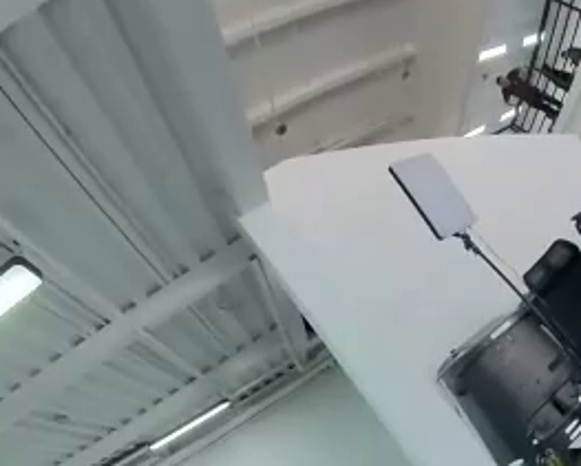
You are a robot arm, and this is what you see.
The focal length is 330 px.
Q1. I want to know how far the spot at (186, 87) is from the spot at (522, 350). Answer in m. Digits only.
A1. 1.998

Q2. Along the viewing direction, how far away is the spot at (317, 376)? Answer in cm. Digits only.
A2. 472.9

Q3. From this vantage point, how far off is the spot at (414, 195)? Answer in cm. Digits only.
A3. 145.4

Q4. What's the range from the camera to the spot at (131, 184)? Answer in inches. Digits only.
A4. 69.6

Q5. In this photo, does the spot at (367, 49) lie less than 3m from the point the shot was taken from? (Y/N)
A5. N

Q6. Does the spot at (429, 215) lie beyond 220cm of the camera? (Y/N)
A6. N

